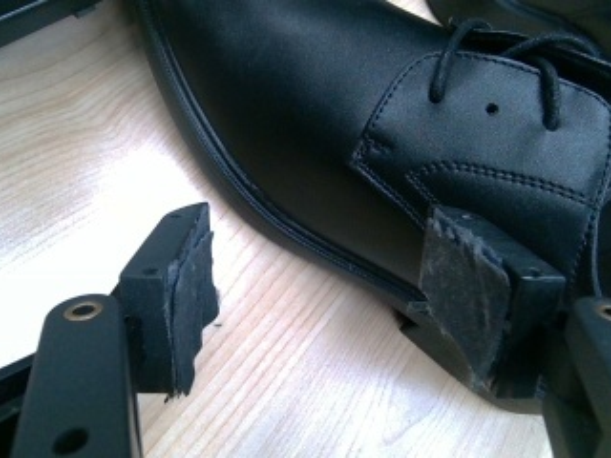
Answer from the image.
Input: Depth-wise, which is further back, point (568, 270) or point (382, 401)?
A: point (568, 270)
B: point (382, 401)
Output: B
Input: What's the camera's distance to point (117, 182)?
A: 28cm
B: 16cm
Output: B
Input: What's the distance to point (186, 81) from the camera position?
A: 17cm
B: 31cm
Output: A
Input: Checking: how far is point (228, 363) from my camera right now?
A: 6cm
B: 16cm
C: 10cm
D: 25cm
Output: B
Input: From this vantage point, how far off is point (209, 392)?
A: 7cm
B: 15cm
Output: B
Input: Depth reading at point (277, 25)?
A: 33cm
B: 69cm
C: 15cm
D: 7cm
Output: C
